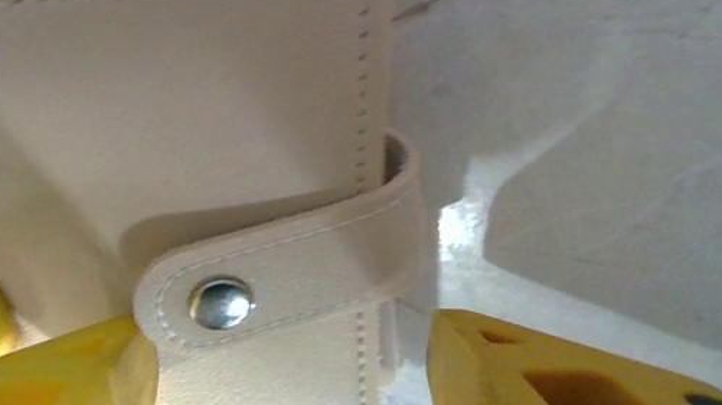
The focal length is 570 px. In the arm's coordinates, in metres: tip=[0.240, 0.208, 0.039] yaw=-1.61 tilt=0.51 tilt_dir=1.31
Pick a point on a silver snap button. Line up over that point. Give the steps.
Silver snap button: at (221, 301)
Spot straight below the gripper: (301, 331)
Gap right in the picture ≈ -0.006 m
Gap up in the picture ≈ 0.014 m
Picture right, in the arm's axes = (cos(yaw), sin(yaw)) = (cos(-1.61), sin(-1.61)) = (-0.039, -0.999)
Picture up, in the arm's axes = (-sin(yaw), cos(yaw)) = (0.999, -0.039)
Move = gap right * picture right + gap up * picture up = -0.006 * (-0.039, -0.999) + 0.014 * (0.999, -0.039) = (0.014, 0.005) m
Goal = tip + move = (0.240, 0.208) + (0.014, 0.005) = (0.254, 0.213) m
Length of the move = sqrt(0.014^2 + 0.005^2) = 0.015 m
Already lined up (within 0.02 m)? 0.015 < 0.02, so yes
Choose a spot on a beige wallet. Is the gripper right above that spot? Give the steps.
Beige wallet: at (111, 110)
Spot straight below the gripper: (301, 331)
Gap right in the picture ≈ -0.019 m
Gap up in the picture ≈ 0.042 m
Picture right, in the arm's axes = (cos(yaw), sin(yaw)) = (cos(-1.61), sin(-1.61)) = (-0.039, -0.999)
Picture up, in the arm's axes = (-sin(yaw), cos(yaw)) = (0.999, -0.039)
Move = gap right * picture right + gap up * picture up = -0.019 * (-0.039, -0.999) + 0.042 * (0.999, -0.039) = (0.043, 0.017) m
Goal = tip + move = (0.240, 0.208) + (0.043, 0.017) = (0.283, 0.225) m
Length of the move = sqrt(0.043^2 + 0.017^2) = 0.046 m
Lined up (within 0.02 m)? 0.046 >= 0.02, so no
